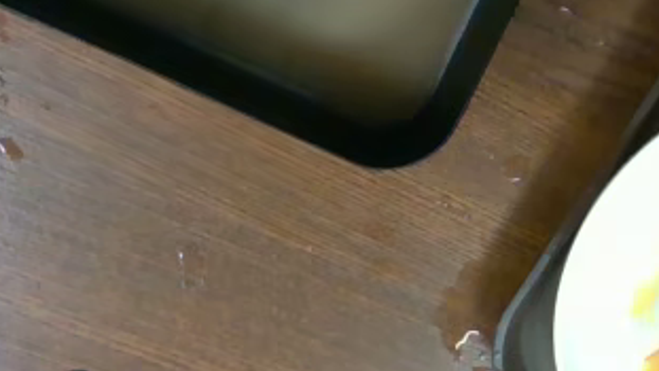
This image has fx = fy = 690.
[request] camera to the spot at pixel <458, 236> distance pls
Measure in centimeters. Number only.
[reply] 26.8
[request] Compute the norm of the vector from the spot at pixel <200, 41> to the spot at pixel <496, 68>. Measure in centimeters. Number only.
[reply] 10.7
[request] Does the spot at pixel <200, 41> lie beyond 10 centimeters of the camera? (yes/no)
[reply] Yes.
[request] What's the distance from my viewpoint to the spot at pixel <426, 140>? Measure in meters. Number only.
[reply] 0.256
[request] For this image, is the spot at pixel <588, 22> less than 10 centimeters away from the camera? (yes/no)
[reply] No.
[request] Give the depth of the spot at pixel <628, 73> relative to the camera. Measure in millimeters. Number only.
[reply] 244
